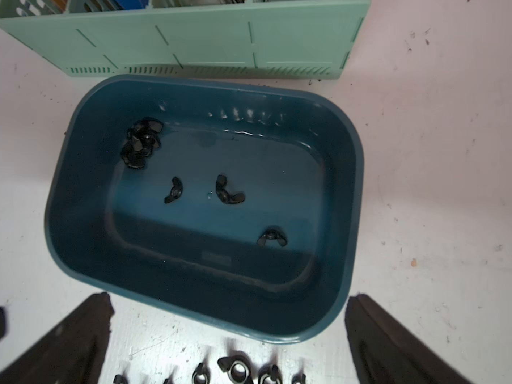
Prompt: what in-plane offset gets the end effector aligned with the file holder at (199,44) in the wrist cam view
A rough figure will do. Spell it out.
Response: left by three centimetres, then up by nine centimetres

Prompt: 10 centimetres forward along the gripper axis — would that still leave it short of the storage box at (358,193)?
Response: no

Prompt: Should the TCP slide left or right to align with the storage box?
Response: right

Prompt: Tool tip moves 46 centimetres along its heading. Still short of the file holder afterwards?
Response: no

